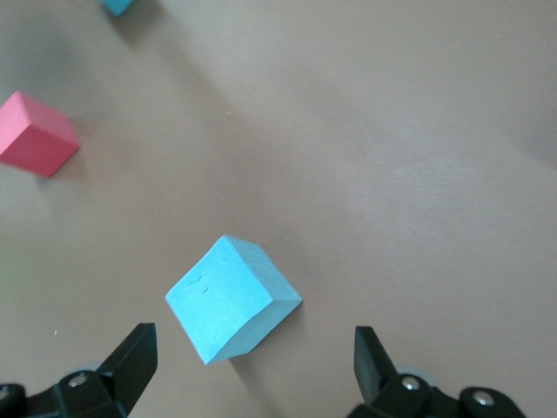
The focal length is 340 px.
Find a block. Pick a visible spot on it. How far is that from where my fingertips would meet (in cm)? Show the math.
Where the fingertips would meet: at (258, 333), depth ≈ 16.4 cm
Block: at (230, 300), depth ≈ 22.2 cm
Forward = object depth - fingertip depth = 22.2 - 16.4 = 5.8 cm
Right of the fingertips ≈ -2.2 cm
Down from the fingertips ≈ 0.0 cm
Total distance = √(forward² + right² + down²) = √(5.8² + (-2.2)² + 0.0²) = 6.2 cm
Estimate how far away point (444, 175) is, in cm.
24.7
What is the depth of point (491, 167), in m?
0.236
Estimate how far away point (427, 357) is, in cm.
22.3
